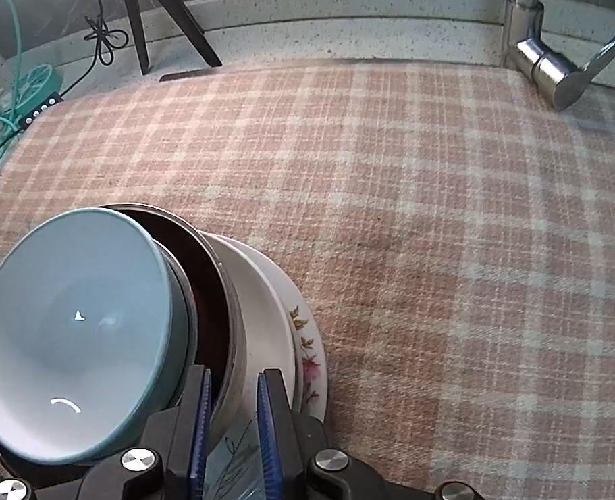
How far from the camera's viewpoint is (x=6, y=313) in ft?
0.494

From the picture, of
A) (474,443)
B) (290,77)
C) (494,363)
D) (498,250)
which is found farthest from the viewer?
(290,77)

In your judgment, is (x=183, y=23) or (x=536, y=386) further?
(x=183, y=23)

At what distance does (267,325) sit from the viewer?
203 mm

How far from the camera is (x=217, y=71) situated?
17.54 inches

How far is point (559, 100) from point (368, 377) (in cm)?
27.3

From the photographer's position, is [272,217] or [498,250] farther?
[272,217]

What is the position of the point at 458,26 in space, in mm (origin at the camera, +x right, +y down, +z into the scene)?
(191, -264, 426)

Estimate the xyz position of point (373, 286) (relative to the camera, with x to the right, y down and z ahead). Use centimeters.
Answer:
(4.2, 2.2, 25.9)

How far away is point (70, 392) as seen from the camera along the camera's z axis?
13.3cm

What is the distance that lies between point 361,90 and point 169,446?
0.333 meters

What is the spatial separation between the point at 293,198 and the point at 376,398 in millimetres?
149

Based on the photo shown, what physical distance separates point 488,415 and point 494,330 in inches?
2.01

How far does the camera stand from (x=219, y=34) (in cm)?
49.5

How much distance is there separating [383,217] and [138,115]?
0.896 feet

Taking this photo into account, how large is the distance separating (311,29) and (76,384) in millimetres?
469

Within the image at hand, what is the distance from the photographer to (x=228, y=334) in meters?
0.151

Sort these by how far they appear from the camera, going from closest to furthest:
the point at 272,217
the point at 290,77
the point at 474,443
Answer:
the point at 474,443 → the point at 272,217 → the point at 290,77

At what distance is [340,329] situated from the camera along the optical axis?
247 millimetres

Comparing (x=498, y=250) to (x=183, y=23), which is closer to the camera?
(x=498, y=250)

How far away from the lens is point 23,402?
13.0 centimetres

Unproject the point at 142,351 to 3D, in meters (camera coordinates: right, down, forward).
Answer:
(-0.057, 0.035, 0.133)

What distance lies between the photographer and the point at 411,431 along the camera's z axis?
0.215 metres
